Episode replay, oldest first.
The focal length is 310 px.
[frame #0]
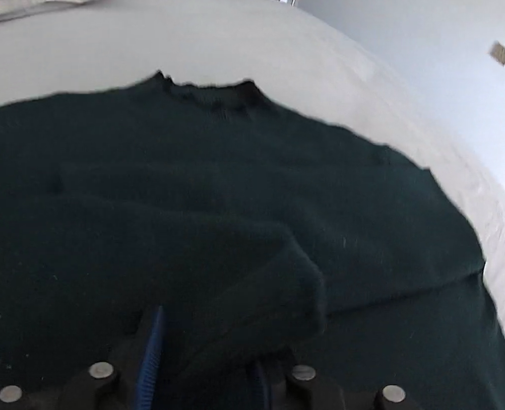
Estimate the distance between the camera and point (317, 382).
73 mm
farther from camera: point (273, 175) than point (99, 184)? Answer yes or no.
yes
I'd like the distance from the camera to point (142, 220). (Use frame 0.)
157 mm
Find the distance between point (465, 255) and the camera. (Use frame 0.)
264 mm
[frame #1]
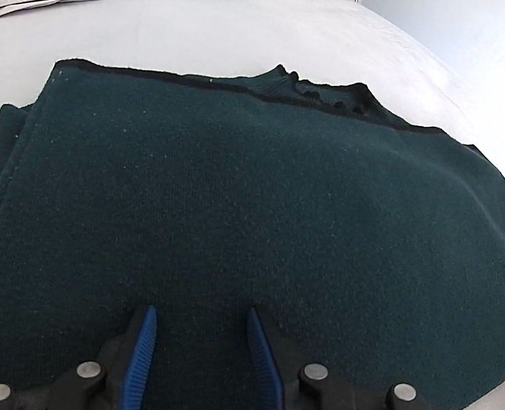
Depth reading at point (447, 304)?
149 mm
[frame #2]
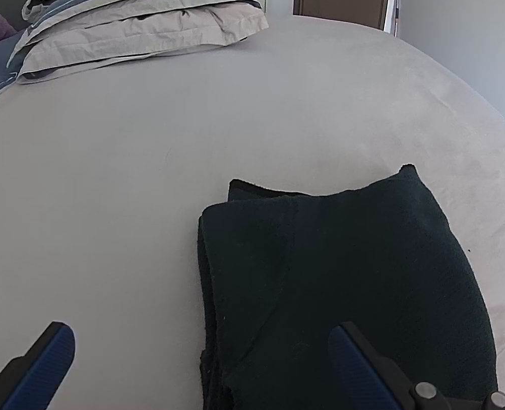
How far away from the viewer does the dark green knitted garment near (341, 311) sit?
192 mm
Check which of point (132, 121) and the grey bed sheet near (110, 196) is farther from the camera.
point (132, 121)
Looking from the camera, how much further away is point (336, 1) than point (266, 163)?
2071 mm
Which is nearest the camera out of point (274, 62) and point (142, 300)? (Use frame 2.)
point (142, 300)
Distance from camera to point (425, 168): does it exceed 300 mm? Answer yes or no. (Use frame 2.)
yes
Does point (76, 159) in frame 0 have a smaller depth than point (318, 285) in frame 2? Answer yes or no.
yes
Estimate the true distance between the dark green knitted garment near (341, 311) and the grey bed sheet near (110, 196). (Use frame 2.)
265 mm
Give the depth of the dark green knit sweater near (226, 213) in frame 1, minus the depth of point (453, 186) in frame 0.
-265 mm
